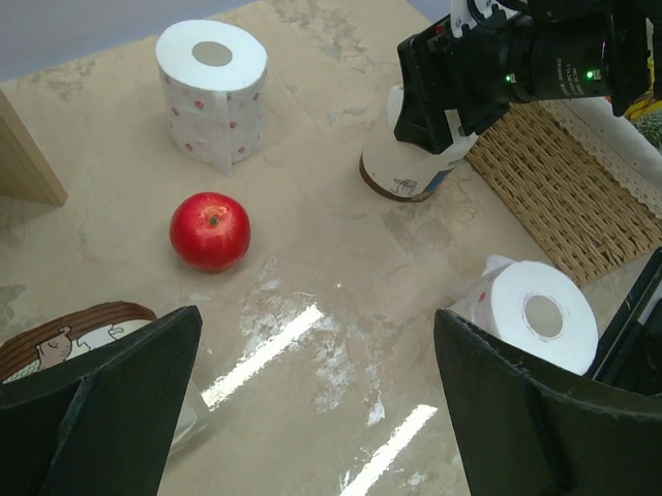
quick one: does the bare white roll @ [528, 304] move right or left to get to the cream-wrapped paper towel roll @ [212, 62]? Left.
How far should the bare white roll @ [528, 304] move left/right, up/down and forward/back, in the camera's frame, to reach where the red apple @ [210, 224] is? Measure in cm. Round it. Left by 29 centimeters, then up by 7 centimeters, then forward by 1 centimeter.
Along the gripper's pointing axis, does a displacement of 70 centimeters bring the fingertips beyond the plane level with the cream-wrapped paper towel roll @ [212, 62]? Yes.
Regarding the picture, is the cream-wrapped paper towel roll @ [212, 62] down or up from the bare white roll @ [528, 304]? Up.
